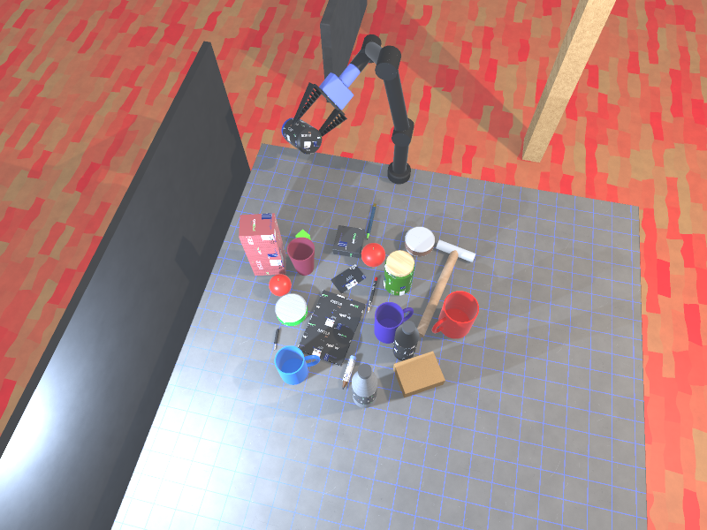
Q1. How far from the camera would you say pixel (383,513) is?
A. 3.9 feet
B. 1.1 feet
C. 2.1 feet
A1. A

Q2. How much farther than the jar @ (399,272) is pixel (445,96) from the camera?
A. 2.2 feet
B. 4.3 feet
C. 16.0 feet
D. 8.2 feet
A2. B

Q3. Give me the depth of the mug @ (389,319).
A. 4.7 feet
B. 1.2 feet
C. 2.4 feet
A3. A

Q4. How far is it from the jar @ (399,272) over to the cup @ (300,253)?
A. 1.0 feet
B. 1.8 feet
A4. A

